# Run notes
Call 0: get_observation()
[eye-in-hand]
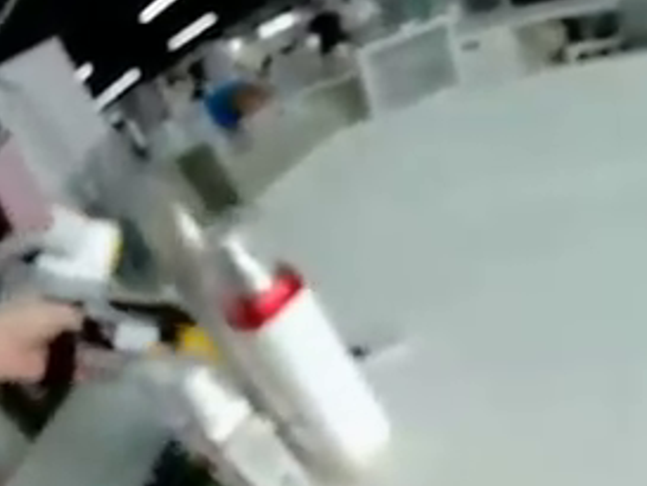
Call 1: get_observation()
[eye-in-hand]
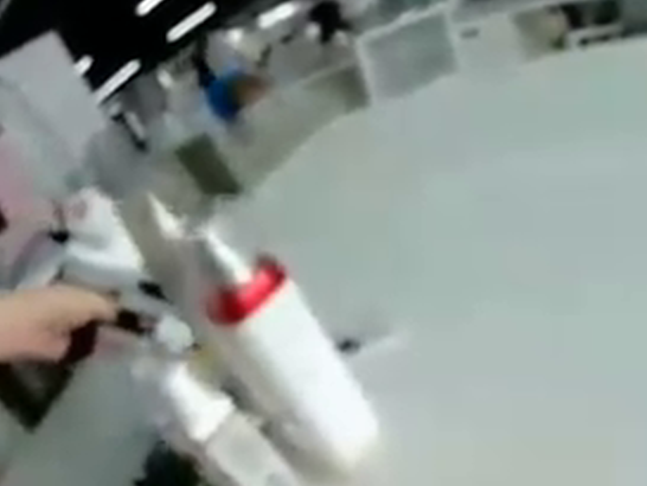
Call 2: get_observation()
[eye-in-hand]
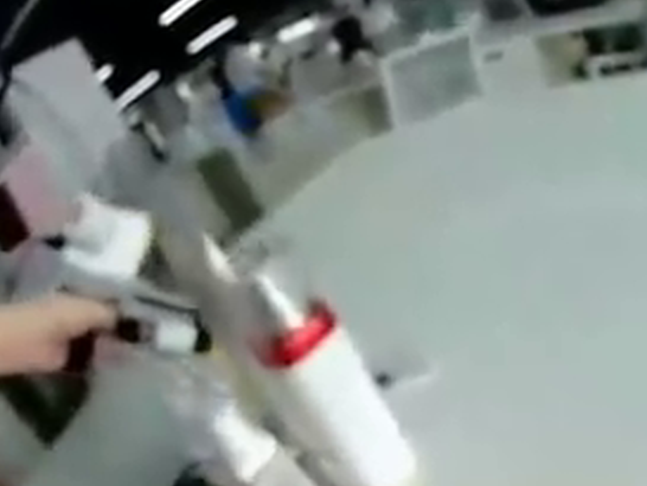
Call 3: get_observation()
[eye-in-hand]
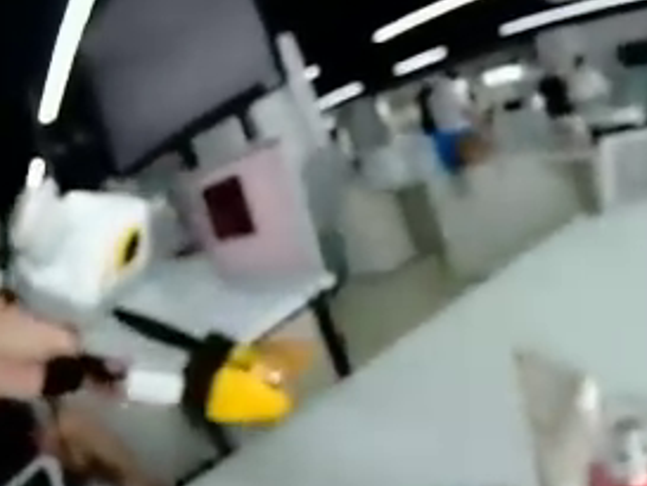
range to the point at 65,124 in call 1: 12.6ft.
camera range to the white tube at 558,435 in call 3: 0.8ft.
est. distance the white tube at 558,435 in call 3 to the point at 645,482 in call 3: 0.2ft.
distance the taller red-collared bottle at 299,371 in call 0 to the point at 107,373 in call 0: 0.9ft.
